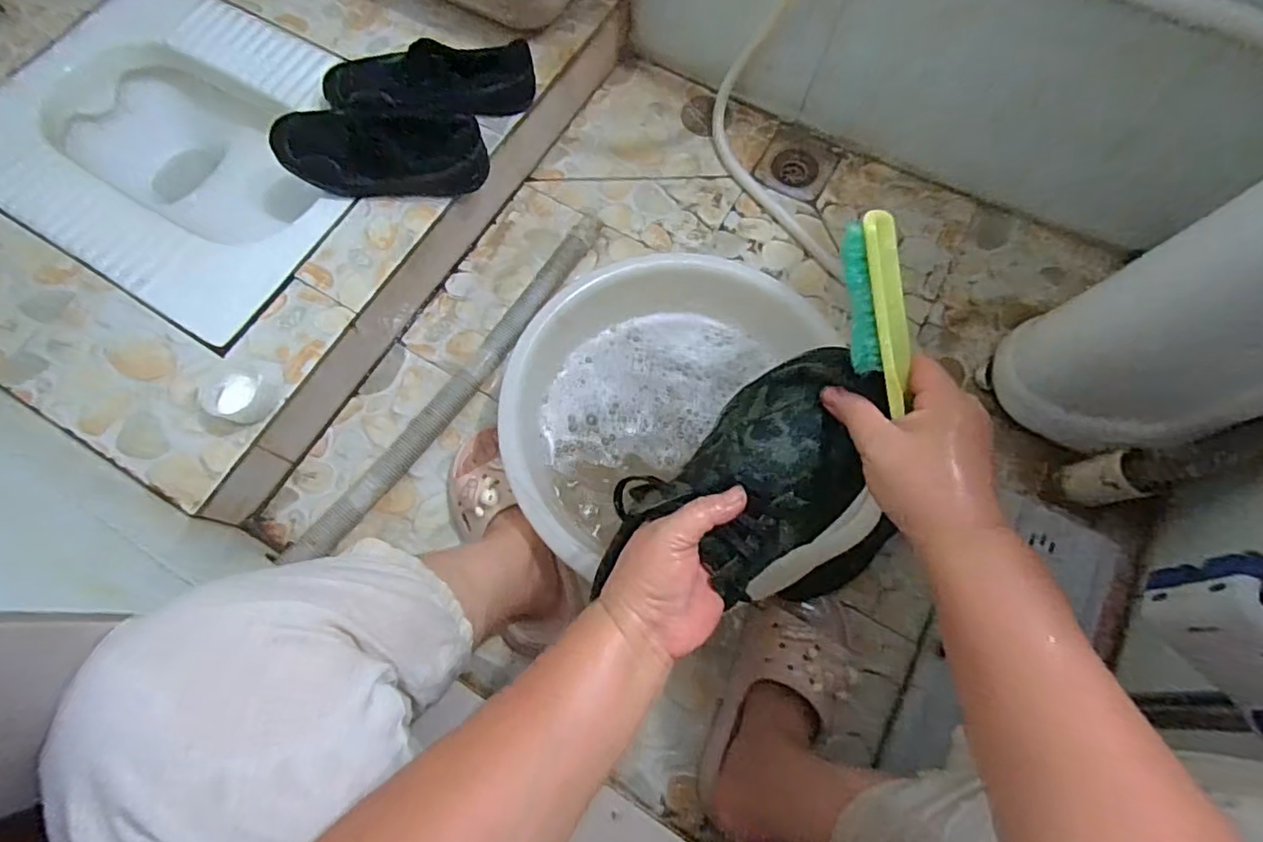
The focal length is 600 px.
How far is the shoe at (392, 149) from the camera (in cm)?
71.5
